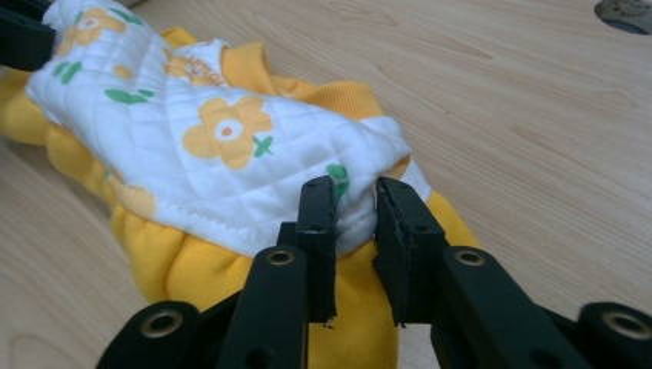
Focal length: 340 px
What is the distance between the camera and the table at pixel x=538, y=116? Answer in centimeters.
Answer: 18.8
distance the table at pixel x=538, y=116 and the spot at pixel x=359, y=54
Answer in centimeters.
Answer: 11.7
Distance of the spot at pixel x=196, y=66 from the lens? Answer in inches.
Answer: 6.7
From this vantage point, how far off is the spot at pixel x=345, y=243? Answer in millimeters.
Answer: 98
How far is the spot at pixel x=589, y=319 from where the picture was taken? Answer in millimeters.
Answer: 53
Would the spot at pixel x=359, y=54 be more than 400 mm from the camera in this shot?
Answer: No
